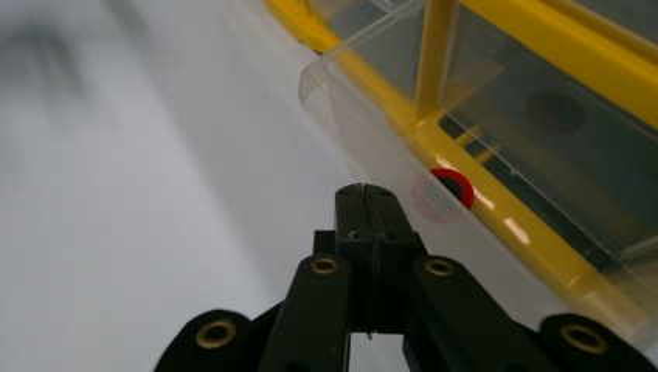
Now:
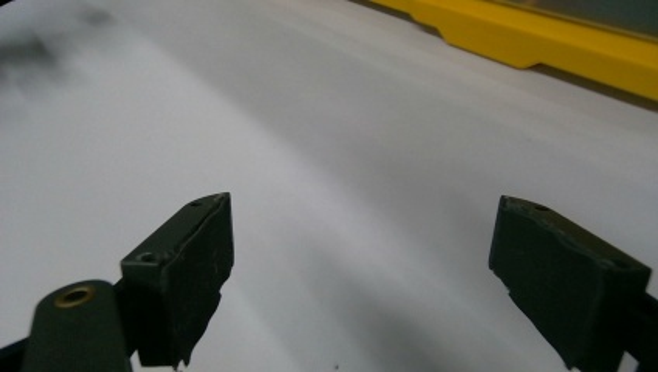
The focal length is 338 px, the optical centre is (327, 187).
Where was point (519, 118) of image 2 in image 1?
hidden
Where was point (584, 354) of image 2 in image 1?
on the gripper
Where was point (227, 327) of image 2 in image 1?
out of view
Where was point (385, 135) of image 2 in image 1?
hidden
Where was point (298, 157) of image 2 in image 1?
[253, 260]
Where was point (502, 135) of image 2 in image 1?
hidden
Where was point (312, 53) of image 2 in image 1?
[289, 133]
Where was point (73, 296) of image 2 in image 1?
on the gripper
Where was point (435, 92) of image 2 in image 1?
hidden
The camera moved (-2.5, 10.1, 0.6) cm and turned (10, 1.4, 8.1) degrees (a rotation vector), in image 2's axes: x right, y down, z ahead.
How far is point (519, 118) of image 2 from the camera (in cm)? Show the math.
In image 1: hidden, so can't triangulate
Depth by eye ≈ 16.6 cm
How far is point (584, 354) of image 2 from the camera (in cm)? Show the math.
In image 1: it moves with the camera, so can't triangulate
Depth by eye ≈ 6.7 cm
